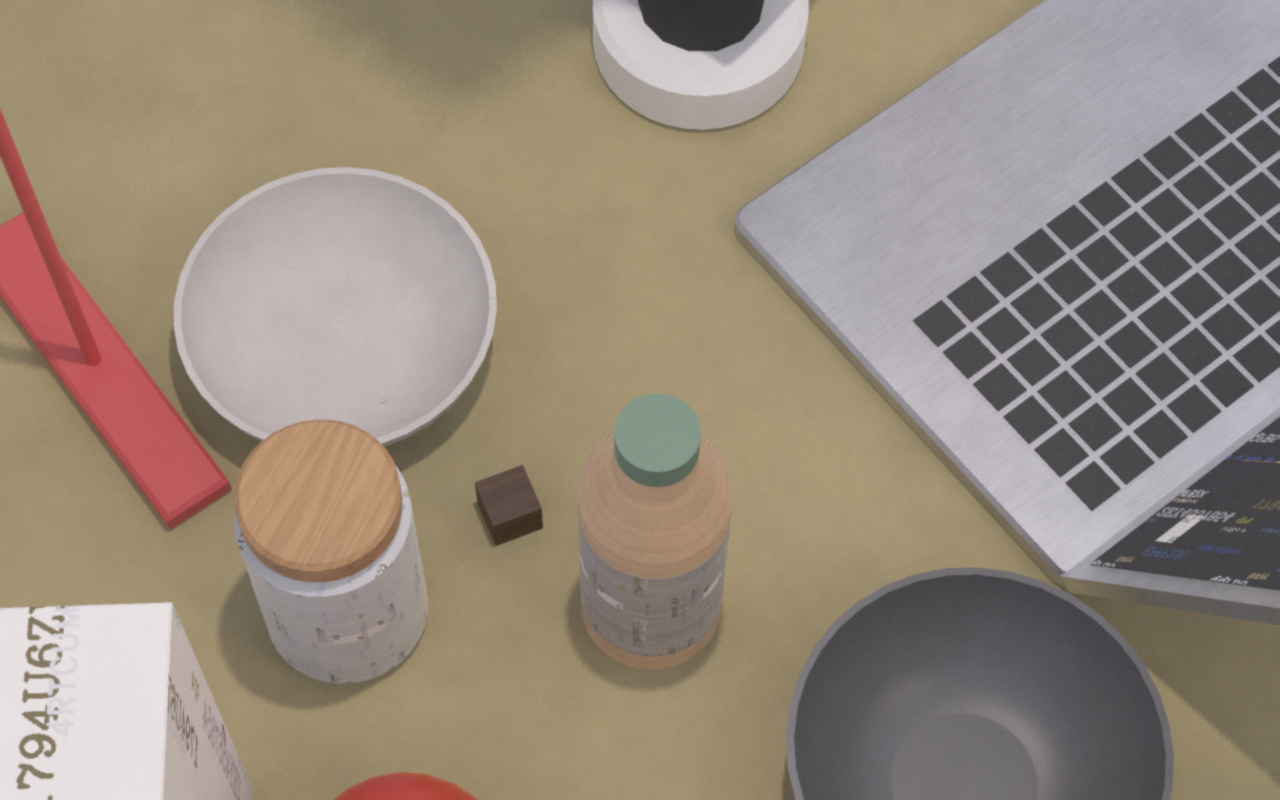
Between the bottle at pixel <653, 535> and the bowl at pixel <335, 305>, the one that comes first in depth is the bottle.
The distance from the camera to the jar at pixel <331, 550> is 88.3 centimetres.
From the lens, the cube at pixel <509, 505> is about 99.9 centimetres away.
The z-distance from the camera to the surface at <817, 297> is 105.2 centimetres.
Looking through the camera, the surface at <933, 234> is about 106.6 centimetres away.
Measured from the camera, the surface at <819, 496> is 102.5 centimetres away.
